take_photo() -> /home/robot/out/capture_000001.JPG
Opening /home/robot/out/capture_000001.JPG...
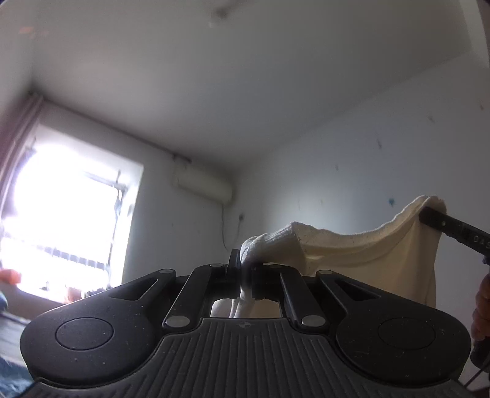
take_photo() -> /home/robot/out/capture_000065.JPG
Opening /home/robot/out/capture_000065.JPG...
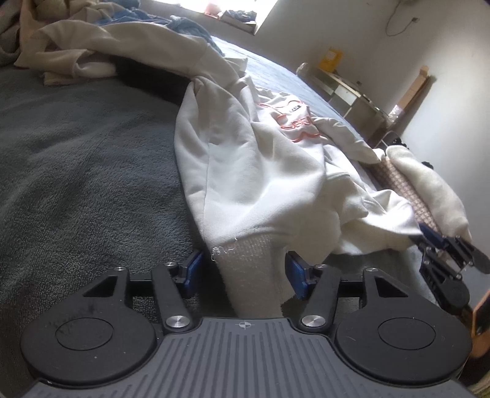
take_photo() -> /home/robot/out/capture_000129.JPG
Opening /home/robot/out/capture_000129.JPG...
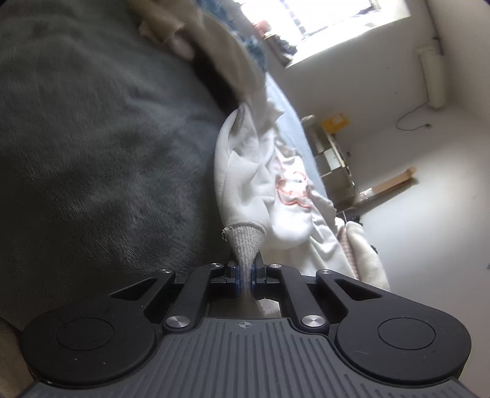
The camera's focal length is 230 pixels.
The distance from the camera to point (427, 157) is 1.8 m.
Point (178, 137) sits 0.2 m from the camera.
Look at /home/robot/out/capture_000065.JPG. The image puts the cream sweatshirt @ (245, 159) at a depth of 0.2 m.
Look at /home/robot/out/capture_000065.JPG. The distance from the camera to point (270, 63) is 1.2 m.
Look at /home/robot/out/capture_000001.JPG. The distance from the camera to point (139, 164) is 2.4 m.
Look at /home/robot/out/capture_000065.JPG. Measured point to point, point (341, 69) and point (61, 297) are 2.6 m apart.
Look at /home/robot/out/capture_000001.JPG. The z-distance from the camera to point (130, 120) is 2.2 m.
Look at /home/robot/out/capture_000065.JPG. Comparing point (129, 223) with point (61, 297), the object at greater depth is point (129, 223).
